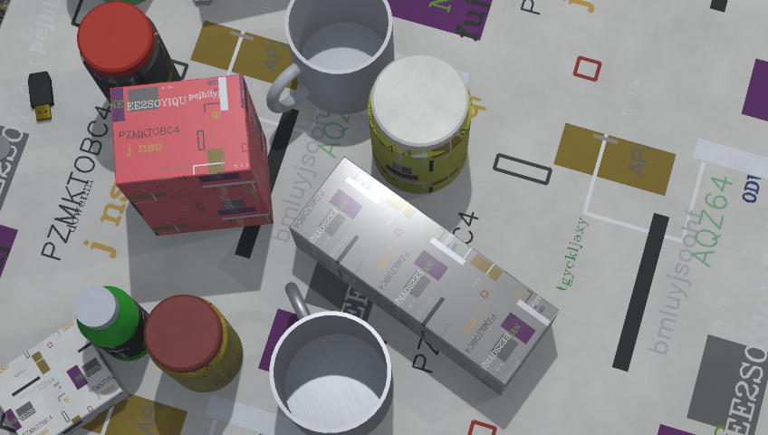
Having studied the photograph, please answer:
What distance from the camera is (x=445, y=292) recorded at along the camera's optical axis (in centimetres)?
107.9

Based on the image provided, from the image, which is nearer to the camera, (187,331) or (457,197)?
(187,331)

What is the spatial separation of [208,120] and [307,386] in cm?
24.1

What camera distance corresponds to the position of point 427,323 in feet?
3.523

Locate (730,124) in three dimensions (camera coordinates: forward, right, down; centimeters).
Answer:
(117.6, 28.5, -7.6)

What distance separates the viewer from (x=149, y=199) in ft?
3.466

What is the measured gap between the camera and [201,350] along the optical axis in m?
1.022

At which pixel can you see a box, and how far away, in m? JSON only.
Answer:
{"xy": [191, 154], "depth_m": 1.011}

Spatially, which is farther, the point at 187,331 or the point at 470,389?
the point at 470,389

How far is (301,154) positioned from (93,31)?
0.208m

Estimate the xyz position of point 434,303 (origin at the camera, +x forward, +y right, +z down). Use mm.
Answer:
(1077, 38, 64)

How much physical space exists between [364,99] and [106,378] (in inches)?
11.87

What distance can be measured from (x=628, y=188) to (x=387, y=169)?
0.201m

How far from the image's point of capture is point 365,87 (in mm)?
1134

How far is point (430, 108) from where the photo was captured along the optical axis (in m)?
1.047

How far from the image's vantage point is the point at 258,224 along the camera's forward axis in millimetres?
1163

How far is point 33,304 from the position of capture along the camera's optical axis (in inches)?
45.48

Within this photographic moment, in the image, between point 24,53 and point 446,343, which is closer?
point 446,343
